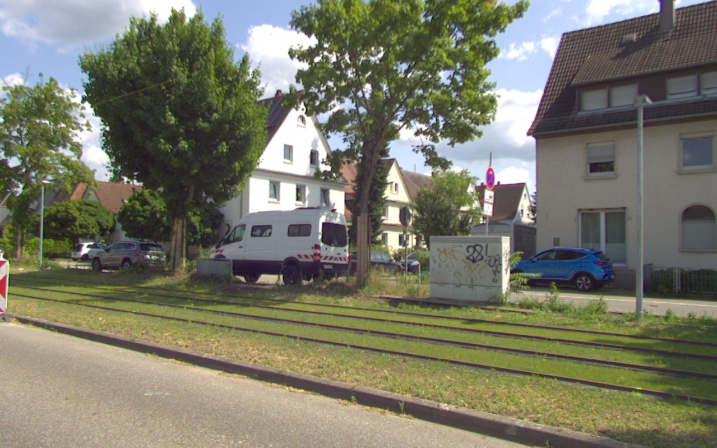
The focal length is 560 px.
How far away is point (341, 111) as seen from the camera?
18620mm

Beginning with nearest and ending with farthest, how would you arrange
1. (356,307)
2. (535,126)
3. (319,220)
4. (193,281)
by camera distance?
(356,307)
(319,220)
(193,281)
(535,126)

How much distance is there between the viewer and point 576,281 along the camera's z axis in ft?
73.7

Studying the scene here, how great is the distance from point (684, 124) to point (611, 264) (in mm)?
6112

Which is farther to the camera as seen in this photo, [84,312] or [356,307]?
[356,307]

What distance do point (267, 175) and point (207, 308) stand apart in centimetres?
2563

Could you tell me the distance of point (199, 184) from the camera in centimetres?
2366

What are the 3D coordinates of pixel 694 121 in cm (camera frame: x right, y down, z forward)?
(1280, -383, 2274)

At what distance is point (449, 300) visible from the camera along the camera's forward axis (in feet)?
48.9

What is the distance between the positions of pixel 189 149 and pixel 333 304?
9.14 metres

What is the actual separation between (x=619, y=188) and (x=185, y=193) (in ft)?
58.9

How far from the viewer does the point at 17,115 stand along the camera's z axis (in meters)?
32.6

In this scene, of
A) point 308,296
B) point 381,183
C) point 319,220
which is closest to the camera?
point 308,296

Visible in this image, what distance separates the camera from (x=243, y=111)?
2095 centimetres

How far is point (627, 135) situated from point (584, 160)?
183 cm

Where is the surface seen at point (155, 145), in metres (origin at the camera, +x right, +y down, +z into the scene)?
(-7.53, -2.81, 20.04)

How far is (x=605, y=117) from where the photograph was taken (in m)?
24.7

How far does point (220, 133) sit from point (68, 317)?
1154 centimetres

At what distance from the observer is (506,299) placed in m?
13.9

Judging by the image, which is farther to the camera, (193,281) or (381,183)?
(381,183)

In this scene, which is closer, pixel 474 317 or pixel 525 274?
pixel 474 317

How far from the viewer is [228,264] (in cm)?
1970

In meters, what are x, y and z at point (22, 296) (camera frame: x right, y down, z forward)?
(-9.62, 2.02, 15.22)
